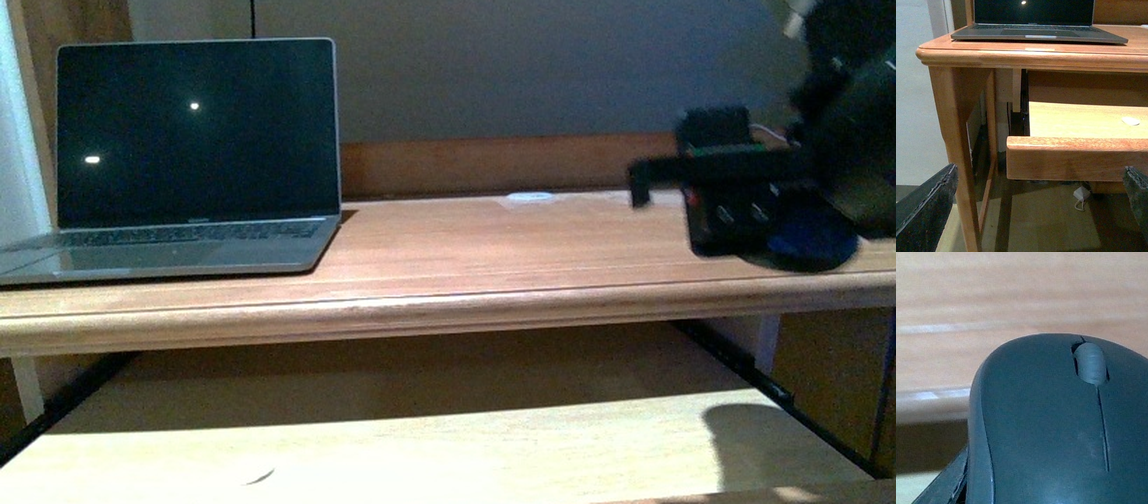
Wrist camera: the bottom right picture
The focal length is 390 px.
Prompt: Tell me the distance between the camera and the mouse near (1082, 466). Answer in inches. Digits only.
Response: 3.0

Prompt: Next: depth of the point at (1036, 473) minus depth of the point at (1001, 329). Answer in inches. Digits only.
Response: -5.2

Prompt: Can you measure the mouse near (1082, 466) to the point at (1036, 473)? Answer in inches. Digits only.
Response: 0.4

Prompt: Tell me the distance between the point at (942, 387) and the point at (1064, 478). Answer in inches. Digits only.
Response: 4.7

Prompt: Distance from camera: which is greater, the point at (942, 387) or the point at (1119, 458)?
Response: point at (942, 387)

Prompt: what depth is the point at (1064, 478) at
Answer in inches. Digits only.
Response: 2.9

